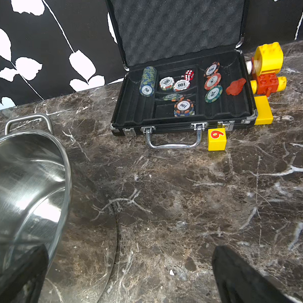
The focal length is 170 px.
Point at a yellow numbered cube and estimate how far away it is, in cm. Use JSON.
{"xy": [217, 139], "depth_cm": 29.4}
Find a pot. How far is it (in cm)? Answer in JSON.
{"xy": [6, 183], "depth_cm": 30.8}
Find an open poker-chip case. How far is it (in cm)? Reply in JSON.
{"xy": [181, 99], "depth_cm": 37.1}
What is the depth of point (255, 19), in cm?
39.7
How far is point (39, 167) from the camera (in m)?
0.316
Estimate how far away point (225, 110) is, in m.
0.330
